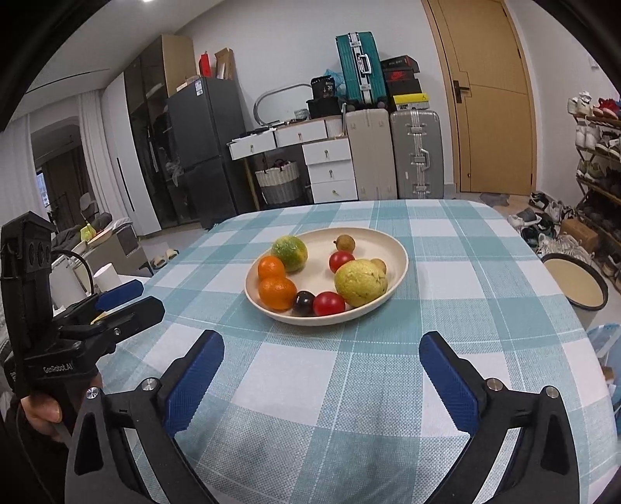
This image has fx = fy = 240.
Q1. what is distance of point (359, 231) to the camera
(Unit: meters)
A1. 0.416 m.

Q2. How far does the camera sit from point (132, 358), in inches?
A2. 10.2 in.

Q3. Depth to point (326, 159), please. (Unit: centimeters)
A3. 204.7 cm.

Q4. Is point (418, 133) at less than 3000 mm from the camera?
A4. Yep.

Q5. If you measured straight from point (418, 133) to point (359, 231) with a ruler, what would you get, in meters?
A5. 1.783 m.

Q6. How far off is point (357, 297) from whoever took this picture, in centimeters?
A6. 25.0 cm.

